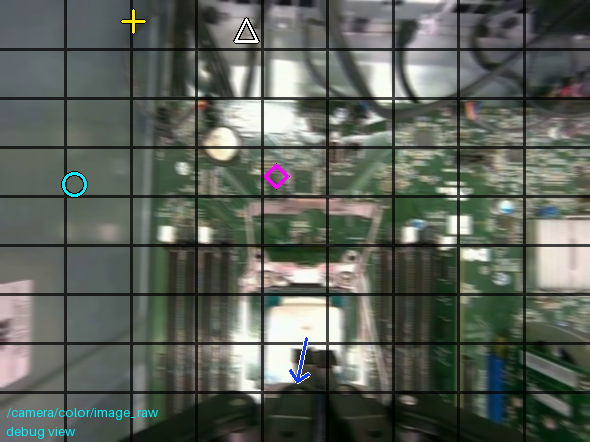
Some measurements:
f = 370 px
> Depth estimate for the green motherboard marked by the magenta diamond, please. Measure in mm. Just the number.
223
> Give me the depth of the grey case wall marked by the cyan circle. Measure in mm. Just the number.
138
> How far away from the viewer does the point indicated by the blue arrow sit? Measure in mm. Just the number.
132
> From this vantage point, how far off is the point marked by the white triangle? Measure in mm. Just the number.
240
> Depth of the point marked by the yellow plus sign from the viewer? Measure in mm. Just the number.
187
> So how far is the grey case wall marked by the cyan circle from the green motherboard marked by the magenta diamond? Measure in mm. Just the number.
113
